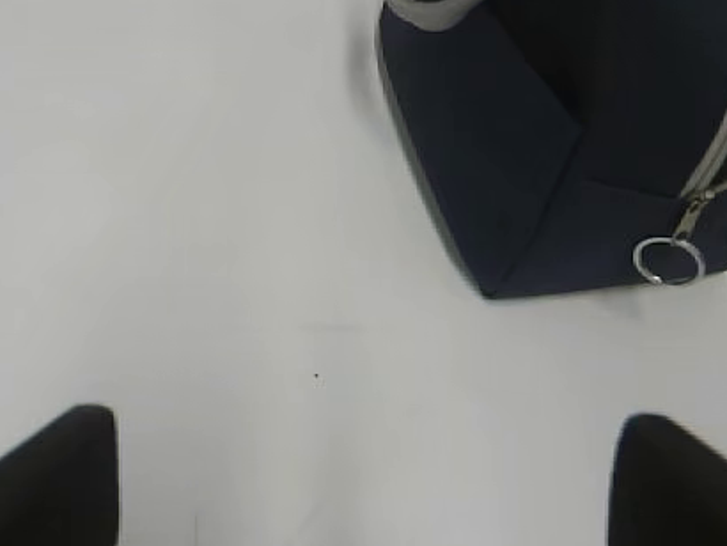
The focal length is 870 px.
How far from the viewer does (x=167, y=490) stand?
38.7 cm

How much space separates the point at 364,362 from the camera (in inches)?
16.92

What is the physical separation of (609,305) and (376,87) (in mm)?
206

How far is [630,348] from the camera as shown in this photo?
0.441 metres

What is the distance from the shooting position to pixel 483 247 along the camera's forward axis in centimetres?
44.2

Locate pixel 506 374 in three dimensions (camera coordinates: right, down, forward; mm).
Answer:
(70, 50, 428)

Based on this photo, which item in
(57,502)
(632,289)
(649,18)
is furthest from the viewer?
(632,289)

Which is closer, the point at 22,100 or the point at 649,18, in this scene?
the point at 649,18

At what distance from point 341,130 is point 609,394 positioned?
224 mm

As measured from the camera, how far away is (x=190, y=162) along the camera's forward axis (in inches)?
19.99

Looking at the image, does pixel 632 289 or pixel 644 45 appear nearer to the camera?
pixel 644 45

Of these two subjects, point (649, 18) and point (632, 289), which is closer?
point (649, 18)

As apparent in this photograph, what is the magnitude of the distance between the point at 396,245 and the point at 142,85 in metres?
0.197

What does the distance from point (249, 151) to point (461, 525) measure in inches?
9.90

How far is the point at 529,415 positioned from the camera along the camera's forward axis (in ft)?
1.361

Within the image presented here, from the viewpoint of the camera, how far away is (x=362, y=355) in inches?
17.04

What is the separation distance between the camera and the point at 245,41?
0.576 metres

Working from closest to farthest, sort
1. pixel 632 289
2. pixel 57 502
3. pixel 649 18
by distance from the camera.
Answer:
pixel 57 502
pixel 649 18
pixel 632 289

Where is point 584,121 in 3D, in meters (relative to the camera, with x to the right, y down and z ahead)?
(0.092, -0.063, 0.363)

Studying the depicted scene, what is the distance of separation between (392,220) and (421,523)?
0.573 feet

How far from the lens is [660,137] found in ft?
1.166

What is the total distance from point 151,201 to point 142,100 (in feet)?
0.273

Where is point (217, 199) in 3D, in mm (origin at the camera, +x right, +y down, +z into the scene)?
(-83, -42, 491)
